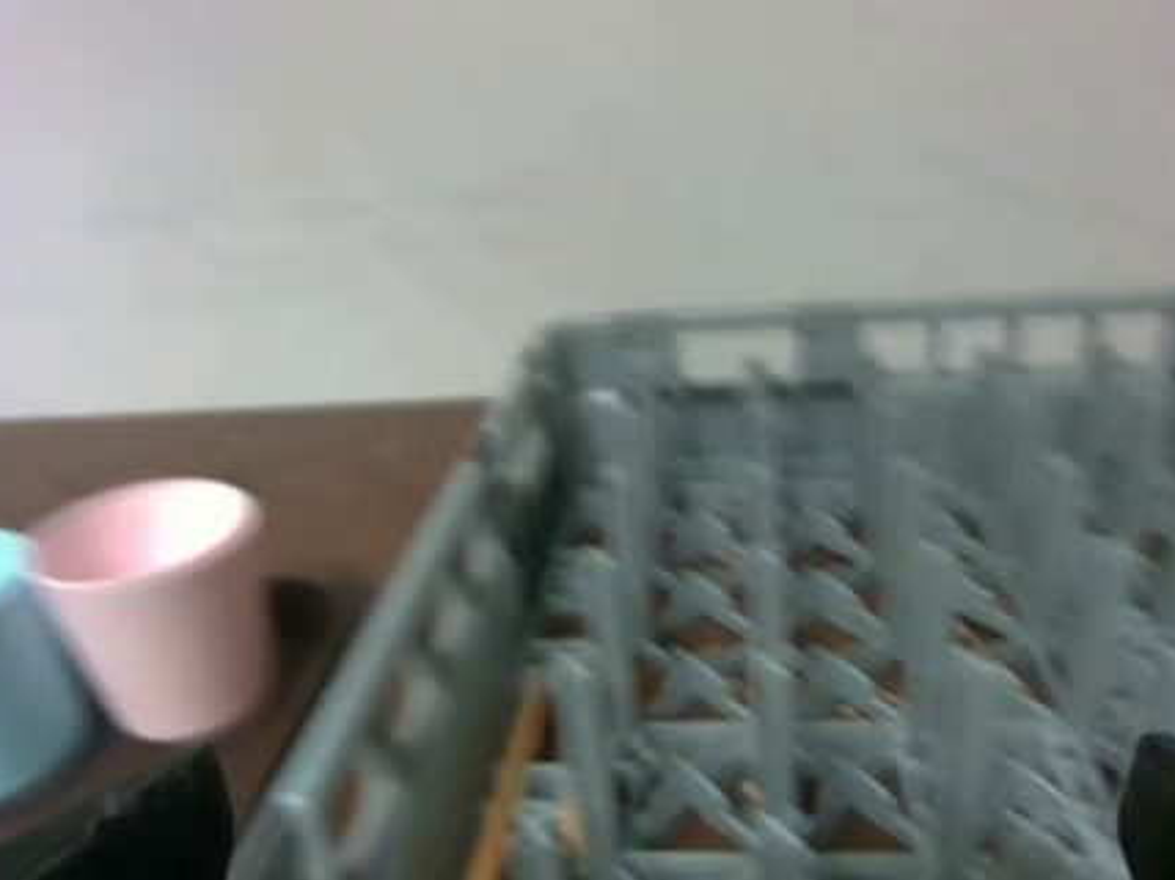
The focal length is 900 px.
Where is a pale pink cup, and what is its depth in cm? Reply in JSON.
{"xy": [166, 603], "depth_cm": 31.1}
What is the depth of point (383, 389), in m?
0.640
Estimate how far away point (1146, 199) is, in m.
0.546
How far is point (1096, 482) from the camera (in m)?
0.429
